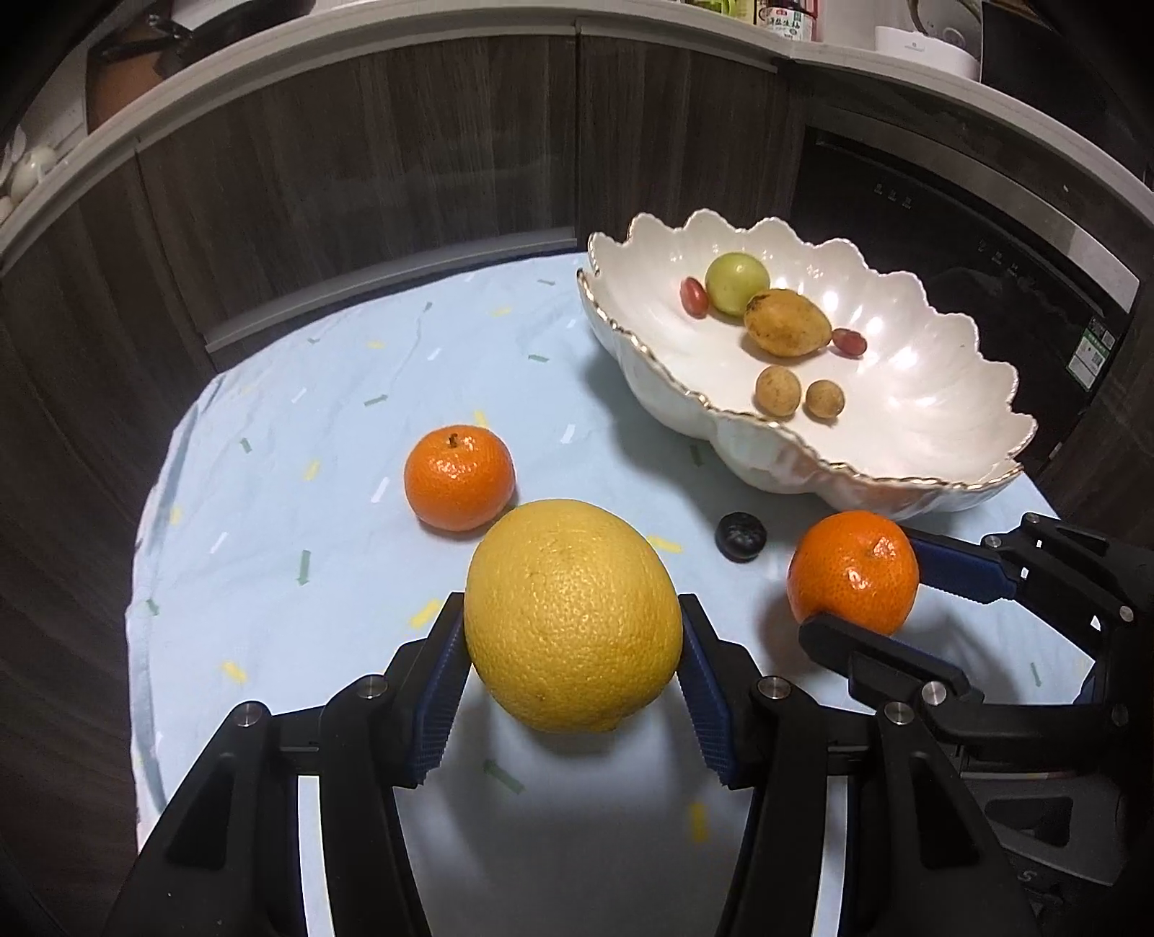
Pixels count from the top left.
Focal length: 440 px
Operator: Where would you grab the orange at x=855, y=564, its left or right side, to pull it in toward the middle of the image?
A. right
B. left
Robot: B.
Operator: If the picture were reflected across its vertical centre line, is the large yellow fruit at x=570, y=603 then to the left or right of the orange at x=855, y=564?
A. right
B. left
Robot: A.
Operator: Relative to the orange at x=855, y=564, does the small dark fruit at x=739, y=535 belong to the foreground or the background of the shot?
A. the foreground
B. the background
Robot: B.
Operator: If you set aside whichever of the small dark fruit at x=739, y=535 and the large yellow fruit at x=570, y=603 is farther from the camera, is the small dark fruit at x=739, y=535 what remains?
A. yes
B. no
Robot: B.
